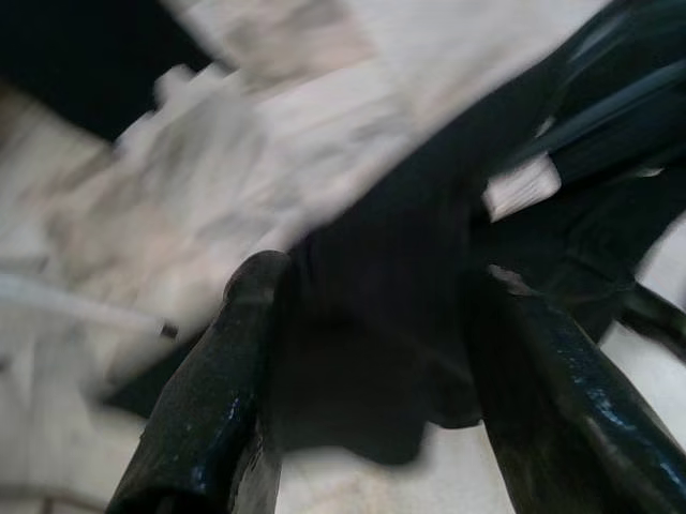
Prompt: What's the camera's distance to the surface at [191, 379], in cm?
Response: 6.0 centimetres

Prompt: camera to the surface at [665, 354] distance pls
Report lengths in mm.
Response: 675 millimetres

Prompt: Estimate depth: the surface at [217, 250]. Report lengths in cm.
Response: 94.3 centimetres

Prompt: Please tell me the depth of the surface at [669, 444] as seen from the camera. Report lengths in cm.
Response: 5.5 centimetres

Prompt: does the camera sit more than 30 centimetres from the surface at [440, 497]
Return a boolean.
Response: true

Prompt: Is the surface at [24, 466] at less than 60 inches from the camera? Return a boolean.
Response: true

